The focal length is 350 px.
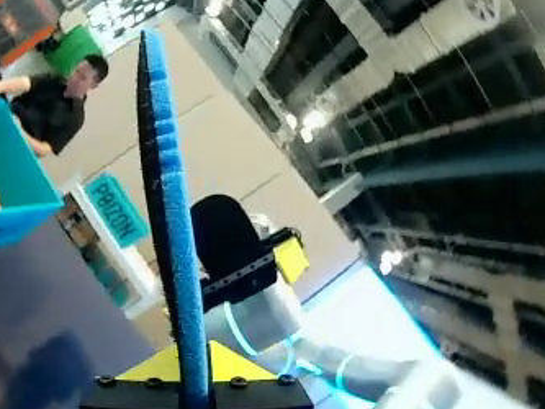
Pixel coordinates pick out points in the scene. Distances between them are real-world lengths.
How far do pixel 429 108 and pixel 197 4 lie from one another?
5607mm

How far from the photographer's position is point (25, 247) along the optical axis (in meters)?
0.623

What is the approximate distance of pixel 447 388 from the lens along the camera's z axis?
0.430 meters

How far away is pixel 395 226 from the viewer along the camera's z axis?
22.012ft

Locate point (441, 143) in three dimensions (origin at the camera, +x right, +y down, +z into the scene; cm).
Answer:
(261.2, -91.7, 479.3)

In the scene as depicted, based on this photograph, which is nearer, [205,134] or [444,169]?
[205,134]

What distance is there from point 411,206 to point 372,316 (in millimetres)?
4671

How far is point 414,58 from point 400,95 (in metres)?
1.041

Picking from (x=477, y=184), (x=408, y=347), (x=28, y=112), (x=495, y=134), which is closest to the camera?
(x=28, y=112)

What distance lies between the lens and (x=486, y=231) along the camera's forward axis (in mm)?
4647

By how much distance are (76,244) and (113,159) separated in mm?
864

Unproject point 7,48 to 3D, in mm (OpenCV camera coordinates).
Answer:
(-2648, -1695, 2537)

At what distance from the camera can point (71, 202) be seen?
1647 mm

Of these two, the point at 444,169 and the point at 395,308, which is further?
the point at 444,169

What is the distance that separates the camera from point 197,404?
0.256 ft

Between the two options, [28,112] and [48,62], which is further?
[48,62]

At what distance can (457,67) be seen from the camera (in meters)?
3.787

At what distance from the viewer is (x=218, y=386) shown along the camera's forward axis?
0.265 feet

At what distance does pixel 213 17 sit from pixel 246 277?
792.1 centimetres

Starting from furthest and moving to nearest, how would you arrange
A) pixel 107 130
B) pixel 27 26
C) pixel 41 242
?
pixel 27 26
pixel 107 130
pixel 41 242

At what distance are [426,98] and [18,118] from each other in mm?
4913

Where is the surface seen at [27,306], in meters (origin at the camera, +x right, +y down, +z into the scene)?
(-0.441, 0.192, 0.497)

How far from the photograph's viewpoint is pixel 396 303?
2.031 m
